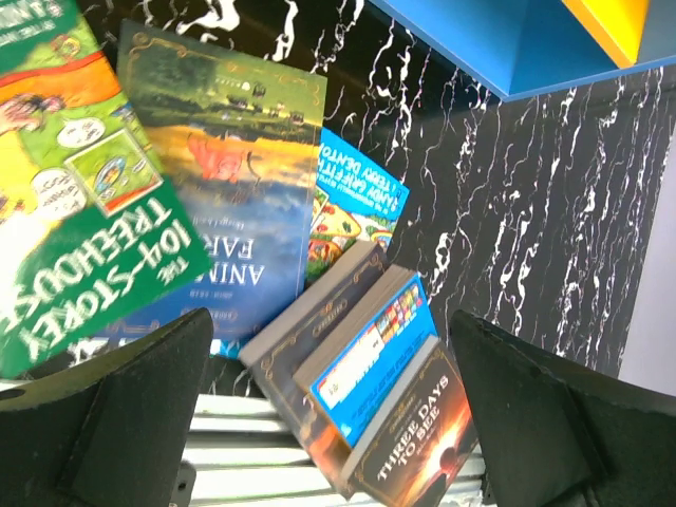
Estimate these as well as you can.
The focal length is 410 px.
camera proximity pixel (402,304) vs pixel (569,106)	Pixel (402,304)
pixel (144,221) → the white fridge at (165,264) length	White fridge not found
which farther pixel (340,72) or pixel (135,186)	Pixel (340,72)
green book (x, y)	(74,211)
